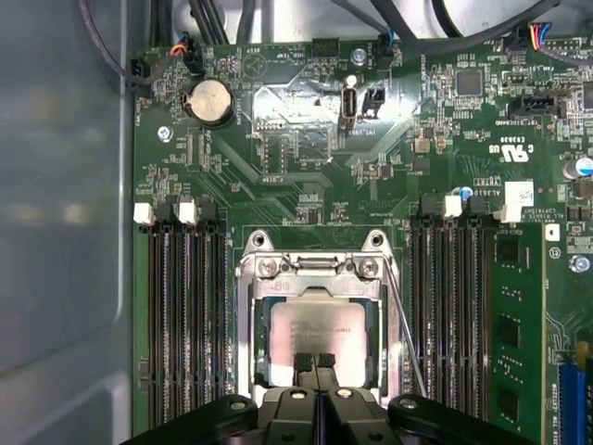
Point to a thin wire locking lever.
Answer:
(405,324)

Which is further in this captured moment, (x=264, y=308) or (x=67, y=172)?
(x=264, y=308)

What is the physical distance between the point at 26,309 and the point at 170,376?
78 millimetres

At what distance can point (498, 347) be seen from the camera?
0.157m

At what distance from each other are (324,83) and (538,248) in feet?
0.380

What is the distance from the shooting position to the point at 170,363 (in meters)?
0.175

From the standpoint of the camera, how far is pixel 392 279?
0.558 ft

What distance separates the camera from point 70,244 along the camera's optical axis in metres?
0.138

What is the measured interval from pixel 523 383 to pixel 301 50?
0.571ft

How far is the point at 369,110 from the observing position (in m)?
0.175

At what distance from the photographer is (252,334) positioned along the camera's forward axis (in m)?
0.170

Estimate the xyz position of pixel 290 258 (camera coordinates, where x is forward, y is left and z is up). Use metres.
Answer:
(0.170, 0.002, -0.015)

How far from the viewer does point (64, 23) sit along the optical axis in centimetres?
13.4

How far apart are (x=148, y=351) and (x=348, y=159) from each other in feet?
0.435

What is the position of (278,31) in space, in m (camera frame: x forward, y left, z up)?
(0.192, 0.008, 0.103)

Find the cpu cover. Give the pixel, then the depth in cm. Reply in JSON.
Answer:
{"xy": [320, 281], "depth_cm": 16.7}

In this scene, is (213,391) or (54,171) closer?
(54,171)

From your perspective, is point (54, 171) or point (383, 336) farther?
point (383, 336)

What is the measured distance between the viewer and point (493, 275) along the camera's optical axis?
0.160m
